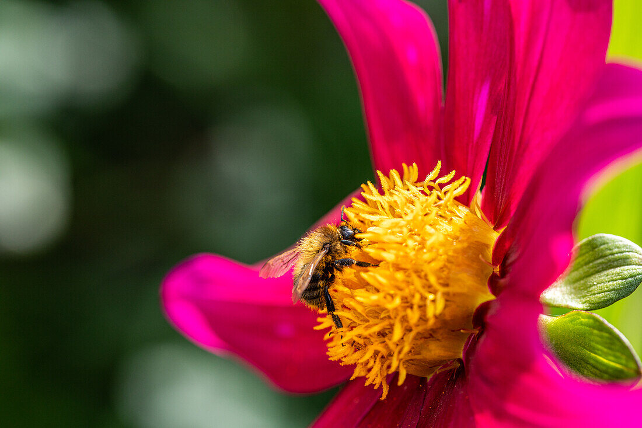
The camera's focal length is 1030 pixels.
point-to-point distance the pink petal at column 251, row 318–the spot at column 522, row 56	2.0 in.
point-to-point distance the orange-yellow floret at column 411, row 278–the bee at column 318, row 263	0.5 in.
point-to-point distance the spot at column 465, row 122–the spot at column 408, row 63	0.5 in.
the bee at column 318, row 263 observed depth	5.0 in.
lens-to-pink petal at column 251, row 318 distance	5.6 in.
